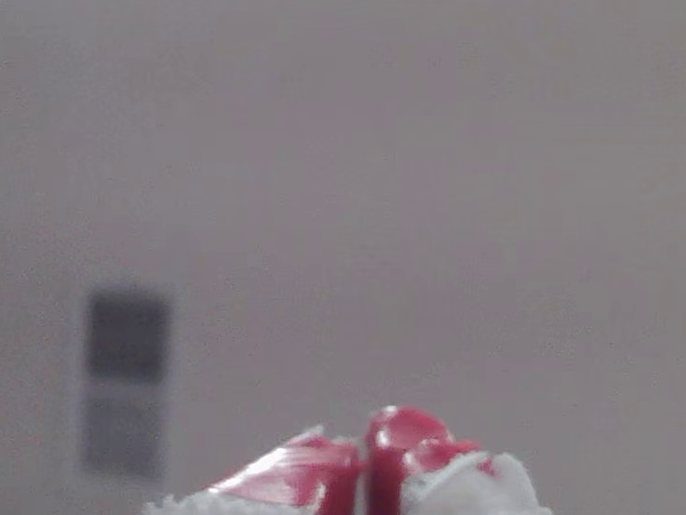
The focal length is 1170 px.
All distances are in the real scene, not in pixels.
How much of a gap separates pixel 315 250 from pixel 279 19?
22.1cm

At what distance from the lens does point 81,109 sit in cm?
107.9

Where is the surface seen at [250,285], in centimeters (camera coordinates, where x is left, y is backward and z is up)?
(8.7, -109.6, -2.6)

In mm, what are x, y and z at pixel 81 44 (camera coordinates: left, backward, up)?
(248, -1072, 203)

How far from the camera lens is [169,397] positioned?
3.617 feet

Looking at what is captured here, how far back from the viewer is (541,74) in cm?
108.6

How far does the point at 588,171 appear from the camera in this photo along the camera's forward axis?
1.09 meters

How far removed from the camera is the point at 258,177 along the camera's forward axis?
1.09 metres

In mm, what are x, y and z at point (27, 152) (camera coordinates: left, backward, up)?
(301, -1079, 100)

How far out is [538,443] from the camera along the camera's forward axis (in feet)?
3.63

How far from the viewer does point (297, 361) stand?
110.1cm

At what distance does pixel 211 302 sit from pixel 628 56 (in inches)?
18.42

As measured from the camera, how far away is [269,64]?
3.546 ft

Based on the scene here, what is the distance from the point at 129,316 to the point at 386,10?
1.245 ft

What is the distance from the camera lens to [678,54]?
108.9 cm

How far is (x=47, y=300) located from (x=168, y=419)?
0.16m

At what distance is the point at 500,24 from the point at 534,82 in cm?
6.3

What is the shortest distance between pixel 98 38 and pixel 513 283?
1.507 feet
